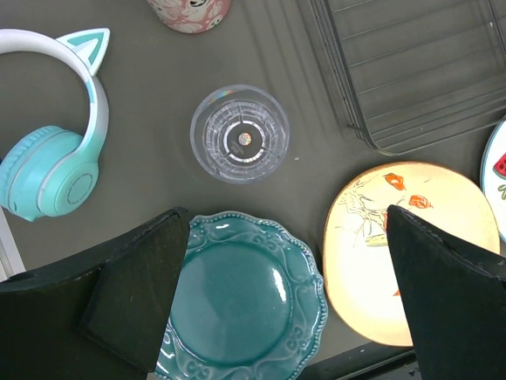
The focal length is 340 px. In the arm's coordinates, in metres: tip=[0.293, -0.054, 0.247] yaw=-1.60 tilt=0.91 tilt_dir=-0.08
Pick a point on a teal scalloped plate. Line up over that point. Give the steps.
Teal scalloped plate: at (247, 321)
Going straight down, the gripper lands at: (274, 197)
Error right in the image ≈ -0.030 m
Error up in the image ≈ -0.135 m
Image right, in the arm's axes = (cos(yaw), sin(yaw)) = (cos(-1.60), sin(-1.60)) = (-0.029, -1.000)
Image up, in the arm's axes = (-sin(yaw), cos(yaw)) = (1.000, -0.029)
Move = error right × image right + error up × image up = -0.030 × (-0.029, -1.000) + (-0.135) × (1.000, -0.029) = (-0.134, 0.034) m
New position = tip + move = (0.293, -0.054) + (-0.134, 0.034) = (0.159, -0.020) m
Distance to move = √((-0.134)² + 0.034²) = 0.138 m
Lined up before the move (within 0.02 m)? 0.138 ≥ 0.02, so no
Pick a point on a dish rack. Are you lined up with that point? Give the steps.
Dish rack: at (437, 45)
Going straight down, the gripper lands at: (274, 197)
Error right in the image ≈ 0.187 m
Error up in the image ≈ 0.172 m
Image right, in the arm's axes = (cos(yaw), sin(yaw)) = (cos(-1.60), sin(-1.60)) = (-0.029, -1.000)
Image up, in the arm's axes = (-sin(yaw), cos(yaw)) = (1.000, -0.029)
Move = error right × image right + error up × image up = 0.187 × (-0.029, -1.000) + 0.172 × (1.000, -0.029) = (0.167, -0.192) m
New position = tip + move = (0.293, -0.054) + (0.167, -0.192) = (0.460, -0.246) m
Distance to move = √(0.167² + (-0.192)²) = 0.254 m
Lined up (within 0.02 m)? 0.254 ≥ 0.02, so no
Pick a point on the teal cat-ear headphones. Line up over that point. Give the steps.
Teal cat-ear headphones: at (49, 172)
Going straight down, the gripper lands at: (274, 197)
Error right in the image ≈ -0.199 m
Error up in the image ≈ 0.024 m
Image right, in the arm's axes = (cos(yaw), sin(yaw)) = (cos(-1.60), sin(-1.60)) = (-0.029, -1.000)
Image up, in the arm's axes = (-sin(yaw), cos(yaw)) = (1.000, -0.029)
Move = error right × image right + error up × image up = -0.199 × (-0.029, -1.000) + 0.024 × (1.000, -0.029) = (0.030, 0.198) m
New position = tip + move = (0.293, -0.054) + (0.030, 0.198) = (0.323, 0.144) m
Distance to move = √(0.030² + 0.198²) = 0.200 m
Lined up before the move (within 0.02 m)? 0.200 ≥ 0.02, so no
